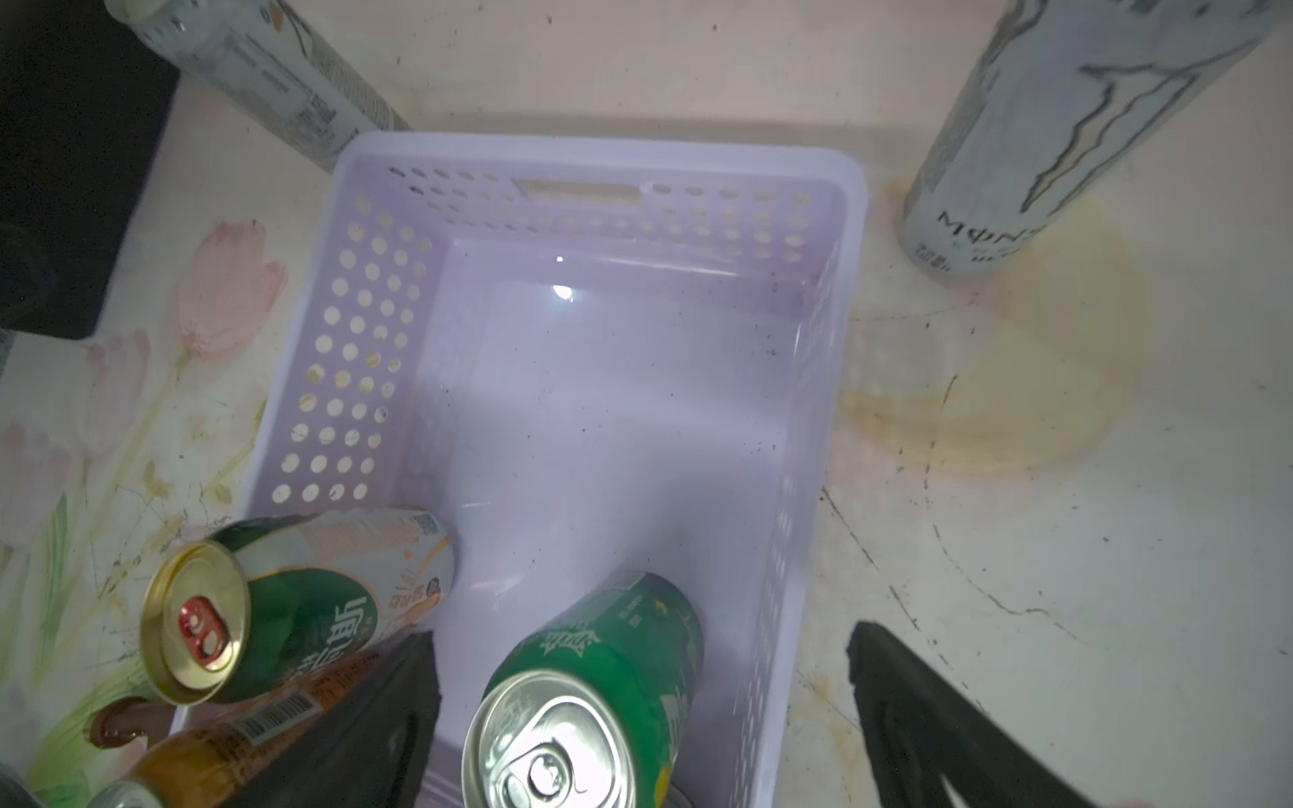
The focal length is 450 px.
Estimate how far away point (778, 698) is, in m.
0.149
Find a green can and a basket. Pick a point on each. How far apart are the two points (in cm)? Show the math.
Green can: pixel (271, 598), depth ~ 17.2 cm
Basket: pixel (559, 368), depth ~ 27.6 cm
Gap across the image ~ 12.6 cm
Depth gap = 27.6 - 17.2 = 10.4 cm
Total distance = sqrt(gap across the image**2 + depth gap**2) = sqrt(12.6**2 + 10.4**2) = 16.3 cm
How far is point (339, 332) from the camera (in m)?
0.244
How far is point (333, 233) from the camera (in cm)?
23.3
